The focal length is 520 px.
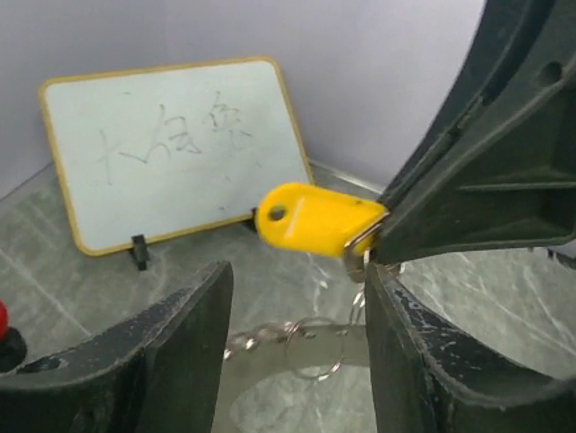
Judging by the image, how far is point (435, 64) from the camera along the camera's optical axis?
661 mm

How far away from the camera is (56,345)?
53.1 centimetres

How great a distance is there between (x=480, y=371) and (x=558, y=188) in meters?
0.13

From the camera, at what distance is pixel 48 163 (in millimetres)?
725

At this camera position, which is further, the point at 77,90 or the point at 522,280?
the point at 522,280

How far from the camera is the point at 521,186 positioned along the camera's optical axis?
175 millimetres

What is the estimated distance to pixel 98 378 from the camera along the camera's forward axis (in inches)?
2.73

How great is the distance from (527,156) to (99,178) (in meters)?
0.52

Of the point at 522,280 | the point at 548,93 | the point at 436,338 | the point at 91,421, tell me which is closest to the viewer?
the point at 91,421

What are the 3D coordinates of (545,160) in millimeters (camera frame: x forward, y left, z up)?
(183, -94, 21)

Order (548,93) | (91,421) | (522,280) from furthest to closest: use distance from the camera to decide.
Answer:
(522,280), (548,93), (91,421)

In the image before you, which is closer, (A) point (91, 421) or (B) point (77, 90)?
(A) point (91, 421)

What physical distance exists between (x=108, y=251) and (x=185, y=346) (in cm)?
52.0

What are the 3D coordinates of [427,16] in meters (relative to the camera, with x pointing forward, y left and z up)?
(0.631, -0.174, 0.249)

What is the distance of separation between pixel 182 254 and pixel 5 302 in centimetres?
19.1

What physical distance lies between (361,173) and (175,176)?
0.32 m

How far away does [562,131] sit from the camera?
0.18m

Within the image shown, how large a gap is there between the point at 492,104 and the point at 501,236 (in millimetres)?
49

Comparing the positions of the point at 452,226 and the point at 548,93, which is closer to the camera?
the point at 548,93

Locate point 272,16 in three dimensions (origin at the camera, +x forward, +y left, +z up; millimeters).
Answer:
(725, 22, 281)

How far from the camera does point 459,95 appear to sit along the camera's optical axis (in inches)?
7.14

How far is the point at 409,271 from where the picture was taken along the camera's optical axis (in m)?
0.65

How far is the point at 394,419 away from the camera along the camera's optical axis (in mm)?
94
